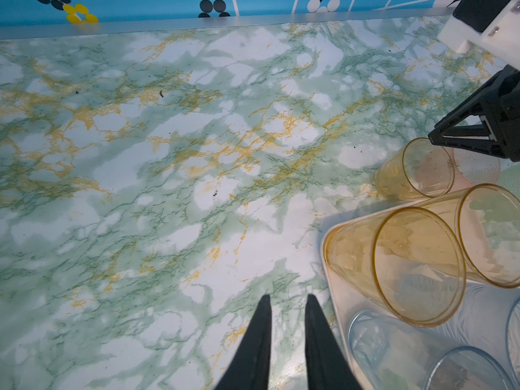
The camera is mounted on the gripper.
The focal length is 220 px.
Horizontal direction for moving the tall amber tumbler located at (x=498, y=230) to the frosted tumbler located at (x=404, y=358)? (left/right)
Left.
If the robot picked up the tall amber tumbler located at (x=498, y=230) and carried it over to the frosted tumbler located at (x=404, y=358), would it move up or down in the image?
Down.
